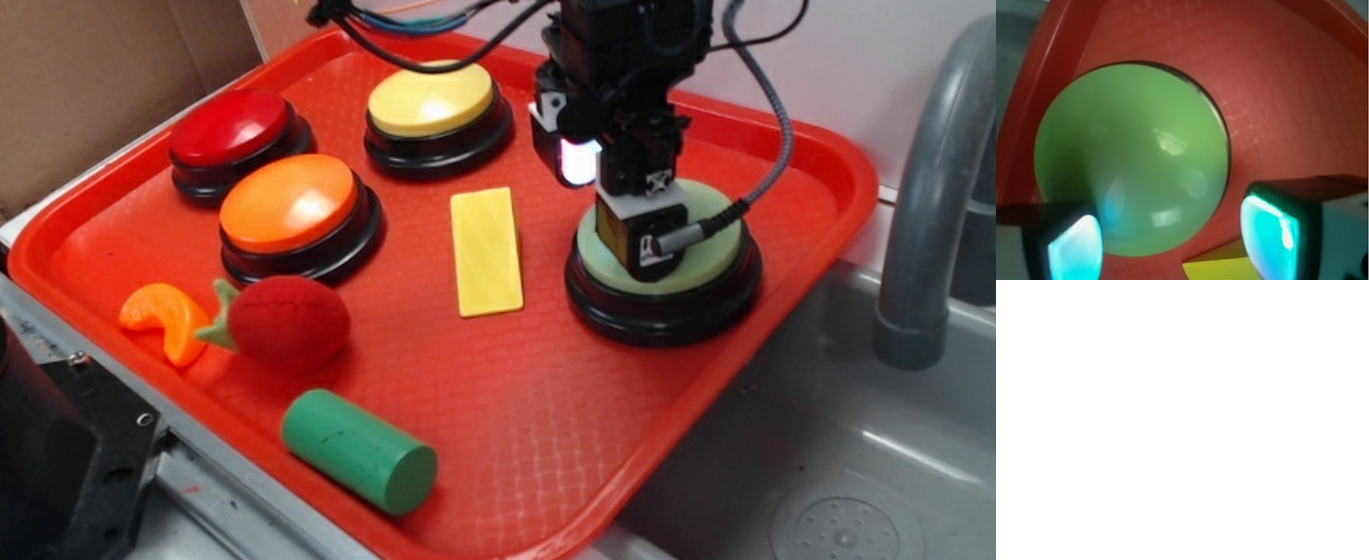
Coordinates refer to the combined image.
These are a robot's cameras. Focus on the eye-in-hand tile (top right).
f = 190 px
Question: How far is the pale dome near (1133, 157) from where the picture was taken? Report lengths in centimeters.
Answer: About 6.4 cm

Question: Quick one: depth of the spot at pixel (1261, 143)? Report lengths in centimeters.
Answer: About 9.8 cm

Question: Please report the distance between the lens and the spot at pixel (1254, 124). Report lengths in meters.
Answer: About 0.098 m

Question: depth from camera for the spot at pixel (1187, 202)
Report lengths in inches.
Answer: About 2.6 in

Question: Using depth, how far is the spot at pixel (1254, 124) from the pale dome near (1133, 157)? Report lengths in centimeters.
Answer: About 6.6 cm

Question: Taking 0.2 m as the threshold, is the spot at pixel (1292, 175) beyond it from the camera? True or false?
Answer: False

